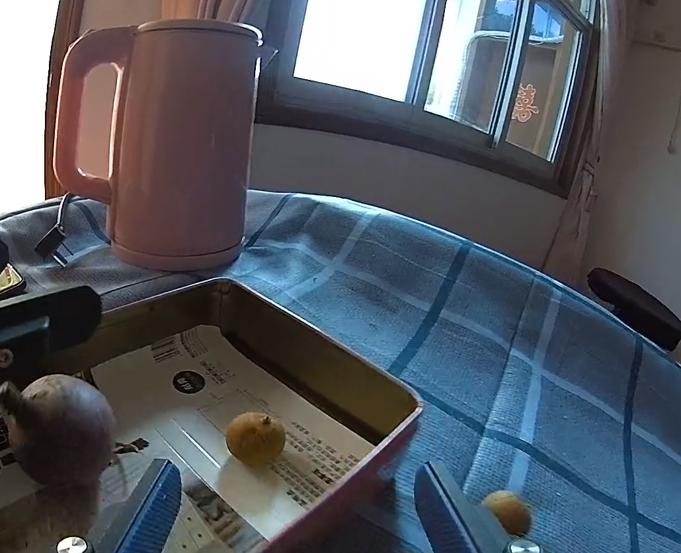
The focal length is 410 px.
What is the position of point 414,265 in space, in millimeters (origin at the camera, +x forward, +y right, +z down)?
(384, 70, -12)

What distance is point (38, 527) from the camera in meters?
0.107

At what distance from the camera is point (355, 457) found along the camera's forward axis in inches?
7.48

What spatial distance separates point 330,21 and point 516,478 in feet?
4.313

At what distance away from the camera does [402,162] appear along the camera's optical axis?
1391mm

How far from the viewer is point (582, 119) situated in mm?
1843

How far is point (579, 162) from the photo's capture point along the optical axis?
1970 mm

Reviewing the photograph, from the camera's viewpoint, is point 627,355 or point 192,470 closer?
point 192,470

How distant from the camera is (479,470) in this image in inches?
8.03

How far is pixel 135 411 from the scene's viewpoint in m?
0.183

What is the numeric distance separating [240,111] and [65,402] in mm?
290

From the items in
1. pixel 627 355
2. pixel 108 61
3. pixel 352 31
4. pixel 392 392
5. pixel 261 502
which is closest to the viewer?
pixel 261 502

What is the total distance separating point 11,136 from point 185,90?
86.0 centimetres

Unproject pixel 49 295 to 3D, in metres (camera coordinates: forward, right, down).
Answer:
(0.085, -0.074, 0.001)

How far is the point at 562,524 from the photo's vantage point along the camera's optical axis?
0.174 m

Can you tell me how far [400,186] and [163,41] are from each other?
1.220 metres

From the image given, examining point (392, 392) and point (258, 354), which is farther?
point (258, 354)

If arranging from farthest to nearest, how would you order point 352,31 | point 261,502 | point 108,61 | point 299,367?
point 352,31, point 108,61, point 299,367, point 261,502

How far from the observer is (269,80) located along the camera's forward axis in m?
1.024

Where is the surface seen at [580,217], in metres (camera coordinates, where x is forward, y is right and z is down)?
(2.003, 1.355, -0.394)

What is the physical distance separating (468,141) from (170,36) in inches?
60.53

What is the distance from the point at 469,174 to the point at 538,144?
73.2 cm

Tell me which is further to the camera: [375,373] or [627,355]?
[627,355]
